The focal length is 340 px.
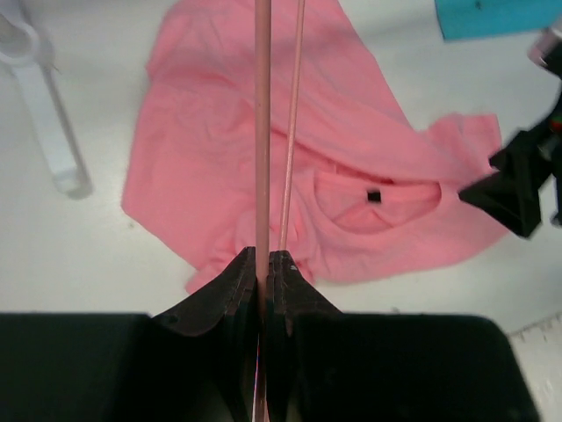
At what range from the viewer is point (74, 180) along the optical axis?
1.304ft

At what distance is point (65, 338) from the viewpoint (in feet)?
0.105

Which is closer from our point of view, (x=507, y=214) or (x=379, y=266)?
(x=507, y=214)

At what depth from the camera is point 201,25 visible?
0.447 metres

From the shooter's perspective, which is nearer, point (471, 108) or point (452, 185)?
point (452, 185)

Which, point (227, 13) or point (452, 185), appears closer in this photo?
point (452, 185)

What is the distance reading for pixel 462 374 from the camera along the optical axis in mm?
30

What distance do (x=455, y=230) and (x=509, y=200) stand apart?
0.434ft

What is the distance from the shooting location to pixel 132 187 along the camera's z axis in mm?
418

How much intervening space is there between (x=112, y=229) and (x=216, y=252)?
0.128m

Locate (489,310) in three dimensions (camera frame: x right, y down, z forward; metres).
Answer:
(0.273, 0.122, 0.437)

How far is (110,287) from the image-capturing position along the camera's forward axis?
40.2 centimetres

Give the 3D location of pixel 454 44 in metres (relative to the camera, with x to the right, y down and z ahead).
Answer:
(0.248, -0.241, 0.476)

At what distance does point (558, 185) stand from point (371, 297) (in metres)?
0.234

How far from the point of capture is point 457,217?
407 mm

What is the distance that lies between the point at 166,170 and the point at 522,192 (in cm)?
36.6

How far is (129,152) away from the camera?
42.4 centimetres
